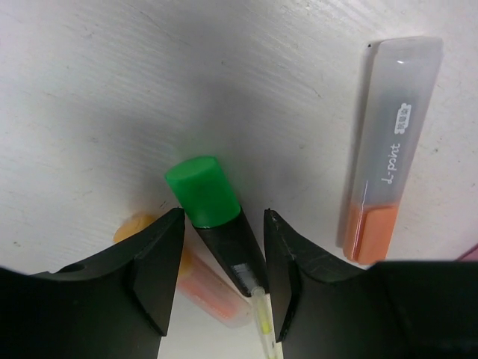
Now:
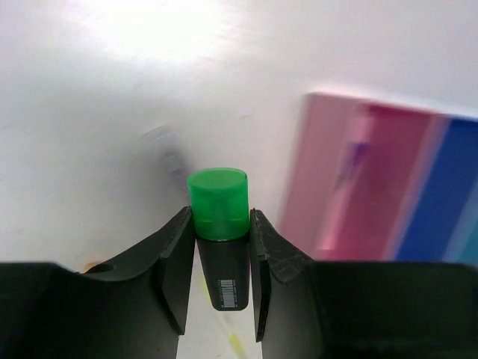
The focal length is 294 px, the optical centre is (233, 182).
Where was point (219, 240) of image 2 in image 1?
moved
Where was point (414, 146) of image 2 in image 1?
out of view
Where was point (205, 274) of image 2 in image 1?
moved
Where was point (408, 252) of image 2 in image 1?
out of view
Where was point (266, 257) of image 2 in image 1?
on the gripper
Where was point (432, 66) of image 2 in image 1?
out of view
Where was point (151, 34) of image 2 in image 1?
out of view
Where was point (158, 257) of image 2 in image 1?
on the gripper
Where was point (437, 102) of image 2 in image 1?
out of view
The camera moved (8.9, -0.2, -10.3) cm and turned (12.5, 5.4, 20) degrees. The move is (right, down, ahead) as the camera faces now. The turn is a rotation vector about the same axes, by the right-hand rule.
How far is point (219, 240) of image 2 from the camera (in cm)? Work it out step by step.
Same point in image 1: it moved, so can't triangulate
Depth by eye: about 13.2 cm
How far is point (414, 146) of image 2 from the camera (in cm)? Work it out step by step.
Same point in image 1: out of view, so can't triangulate
Depth by eye: about 23.7 cm
